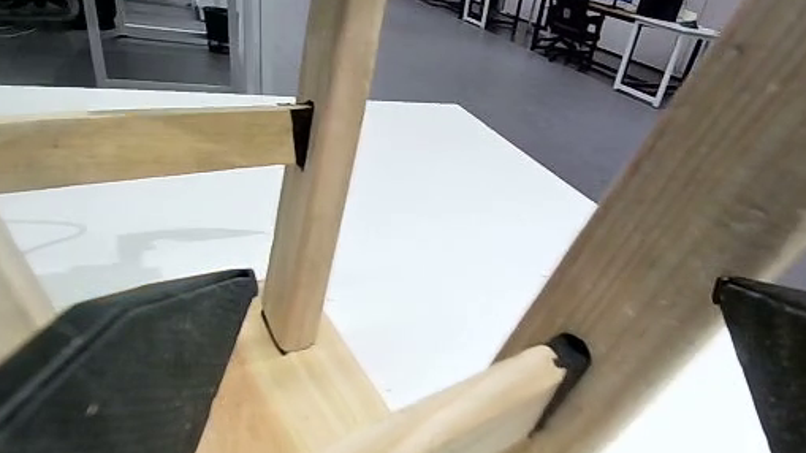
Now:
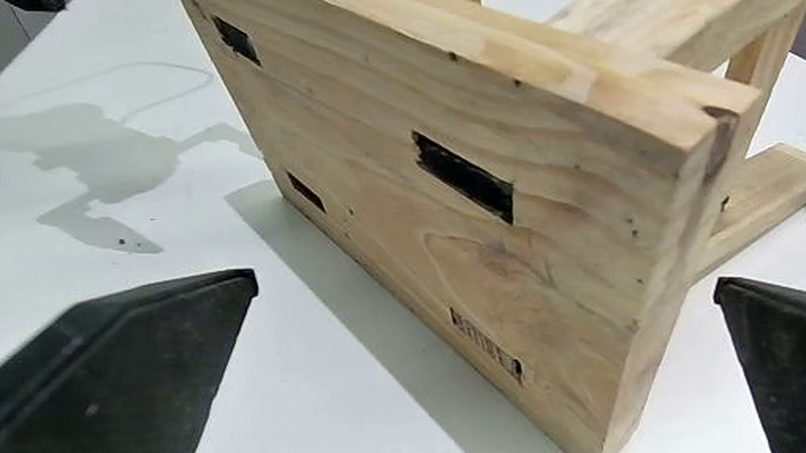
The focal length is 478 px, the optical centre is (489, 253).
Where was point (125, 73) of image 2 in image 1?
out of view
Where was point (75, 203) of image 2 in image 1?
out of view
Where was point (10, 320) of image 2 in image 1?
out of view
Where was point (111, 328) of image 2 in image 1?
on the gripper
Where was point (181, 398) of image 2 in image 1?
on the gripper
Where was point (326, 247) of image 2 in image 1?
out of view
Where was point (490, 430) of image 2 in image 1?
out of view
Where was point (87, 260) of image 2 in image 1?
out of view
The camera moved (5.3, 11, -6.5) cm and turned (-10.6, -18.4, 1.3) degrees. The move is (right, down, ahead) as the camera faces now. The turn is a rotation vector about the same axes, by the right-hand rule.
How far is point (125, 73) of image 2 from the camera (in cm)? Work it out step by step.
In image 1: out of view, so can't triangulate
Depth by eye: about 43.0 cm
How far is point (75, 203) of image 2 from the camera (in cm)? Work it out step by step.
In image 1: out of view, so can't triangulate
Depth by eye: about 29.0 cm
